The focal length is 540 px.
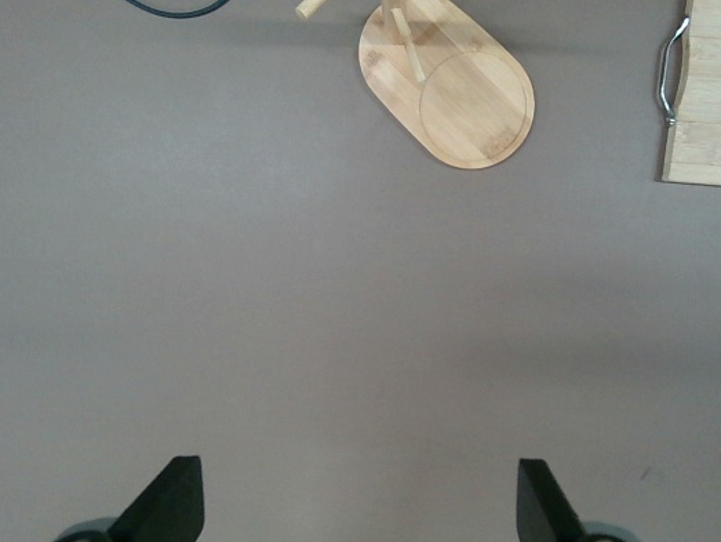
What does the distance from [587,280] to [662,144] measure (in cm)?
17.6

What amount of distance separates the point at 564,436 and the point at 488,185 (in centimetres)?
32.2

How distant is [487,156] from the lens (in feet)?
1.97

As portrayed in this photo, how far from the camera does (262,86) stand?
624 mm

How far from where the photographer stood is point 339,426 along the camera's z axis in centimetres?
66.3

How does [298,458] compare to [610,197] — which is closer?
[610,197]

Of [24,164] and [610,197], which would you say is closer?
[610,197]

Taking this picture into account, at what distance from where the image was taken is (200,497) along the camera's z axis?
15.5 centimetres

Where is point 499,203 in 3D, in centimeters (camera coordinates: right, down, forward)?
(16.2, -7.8, 61.6)

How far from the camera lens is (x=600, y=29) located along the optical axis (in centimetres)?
58.4

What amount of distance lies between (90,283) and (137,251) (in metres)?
0.07

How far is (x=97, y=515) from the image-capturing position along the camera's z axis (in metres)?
0.70

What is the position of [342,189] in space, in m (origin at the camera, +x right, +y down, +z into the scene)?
(-0.020, -0.094, 0.629)

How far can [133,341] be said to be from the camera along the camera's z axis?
0.67 m

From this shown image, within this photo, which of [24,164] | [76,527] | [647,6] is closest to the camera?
[647,6]

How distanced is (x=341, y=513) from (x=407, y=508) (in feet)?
0.28

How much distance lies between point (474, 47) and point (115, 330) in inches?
21.28

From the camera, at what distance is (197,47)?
0.62 m

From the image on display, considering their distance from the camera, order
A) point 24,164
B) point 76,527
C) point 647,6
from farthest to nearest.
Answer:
1. point 76,527
2. point 24,164
3. point 647,6

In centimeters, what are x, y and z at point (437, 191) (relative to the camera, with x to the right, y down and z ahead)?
(9.0, -9.3, 62.0)

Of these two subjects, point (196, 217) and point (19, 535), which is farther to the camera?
point (19, 535)

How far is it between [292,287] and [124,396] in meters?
0.26

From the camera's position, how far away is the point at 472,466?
2.147ft
